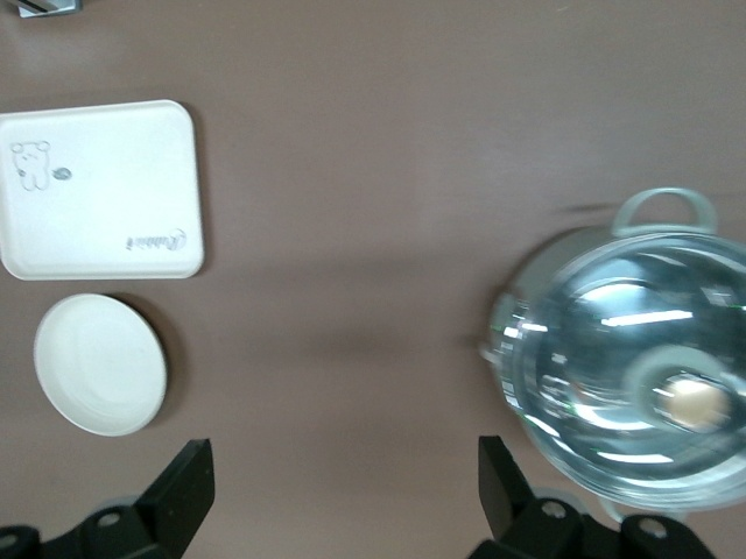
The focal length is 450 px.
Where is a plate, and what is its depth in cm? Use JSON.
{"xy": [100, 363], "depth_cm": 63.2}
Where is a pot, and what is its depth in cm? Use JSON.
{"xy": [631, 396], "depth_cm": 34.5}
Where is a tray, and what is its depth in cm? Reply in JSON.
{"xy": [100, 188], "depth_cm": 58.8}
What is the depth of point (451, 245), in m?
0.52
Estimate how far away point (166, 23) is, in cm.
53.8
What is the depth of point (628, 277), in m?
0.44
